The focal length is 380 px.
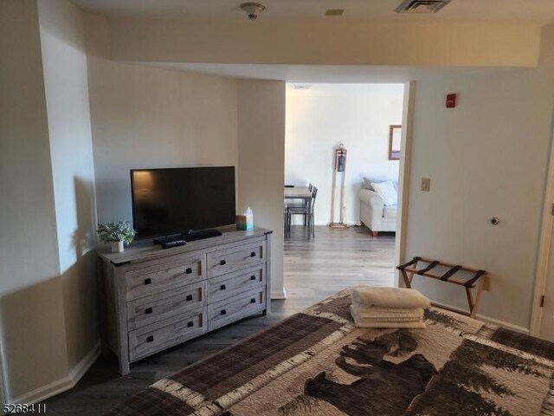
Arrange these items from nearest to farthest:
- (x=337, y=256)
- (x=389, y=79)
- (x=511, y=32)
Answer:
1. (x=511, y=32)
2. (x=389, y=79)
3. (x=337, y=256)

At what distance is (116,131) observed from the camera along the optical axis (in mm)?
2789

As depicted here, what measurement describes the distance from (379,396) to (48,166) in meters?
2.04

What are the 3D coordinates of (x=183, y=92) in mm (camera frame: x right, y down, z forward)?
(-783, -963, 3129)

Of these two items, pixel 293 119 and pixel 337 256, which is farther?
pixel 293 119

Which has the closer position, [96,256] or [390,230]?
[96,256]

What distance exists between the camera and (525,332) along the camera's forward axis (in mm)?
2953

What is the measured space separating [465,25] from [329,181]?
4666 mm

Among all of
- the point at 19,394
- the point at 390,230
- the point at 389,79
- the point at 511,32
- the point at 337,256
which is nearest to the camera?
the point at 19,394

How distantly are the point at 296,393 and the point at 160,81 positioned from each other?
8.38ft

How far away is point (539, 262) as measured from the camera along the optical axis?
9.34 feet

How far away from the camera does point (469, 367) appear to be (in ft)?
4.63

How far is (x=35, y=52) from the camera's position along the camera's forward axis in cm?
202

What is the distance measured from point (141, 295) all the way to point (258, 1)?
2.02 metres

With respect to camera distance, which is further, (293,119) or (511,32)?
(293,119)

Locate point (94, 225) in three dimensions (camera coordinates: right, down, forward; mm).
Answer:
(-1323, 129, 2725)

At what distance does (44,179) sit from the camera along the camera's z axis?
211 centimetres

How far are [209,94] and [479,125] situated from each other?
229 cm

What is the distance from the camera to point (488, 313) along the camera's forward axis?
10.4ft

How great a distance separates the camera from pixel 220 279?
9.76 ft

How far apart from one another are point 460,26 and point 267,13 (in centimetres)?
141

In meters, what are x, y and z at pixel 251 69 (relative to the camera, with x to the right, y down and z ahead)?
(-0.20, -1.09, 2.97)

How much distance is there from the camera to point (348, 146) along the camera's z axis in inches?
285
